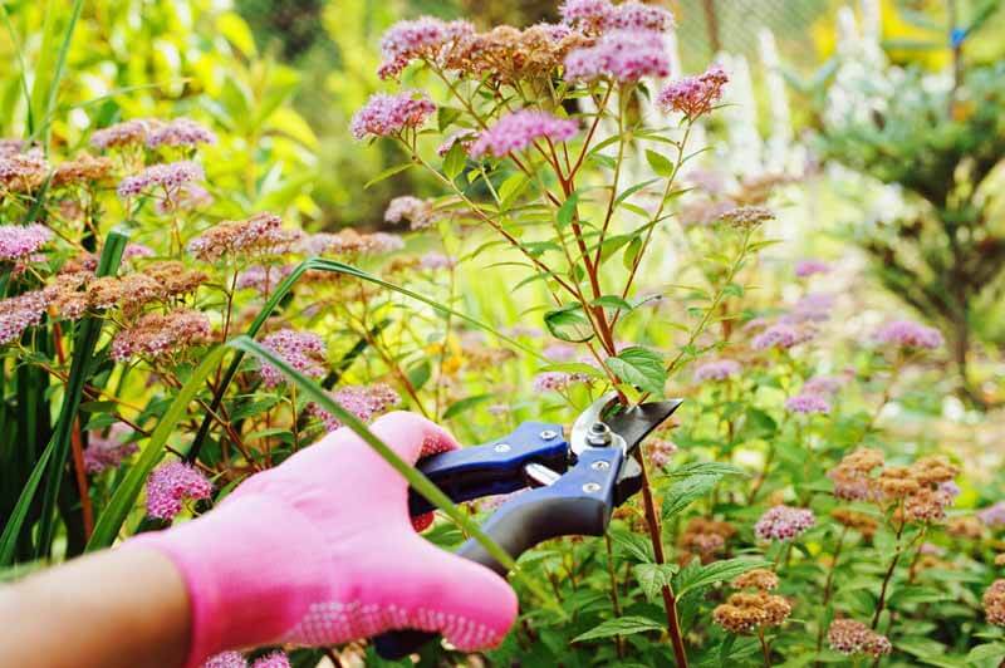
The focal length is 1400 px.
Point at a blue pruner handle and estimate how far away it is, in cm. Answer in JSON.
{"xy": [493, 465], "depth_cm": 70.5}
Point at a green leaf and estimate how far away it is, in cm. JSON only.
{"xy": [388, 457], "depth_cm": 59.3}
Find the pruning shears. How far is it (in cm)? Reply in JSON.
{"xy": [548, 484], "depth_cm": 67.5}
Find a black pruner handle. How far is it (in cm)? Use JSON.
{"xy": [534, 527], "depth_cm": 63.4}
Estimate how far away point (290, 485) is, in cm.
61.3
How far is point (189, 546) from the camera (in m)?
0.56
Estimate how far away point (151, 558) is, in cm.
54.9
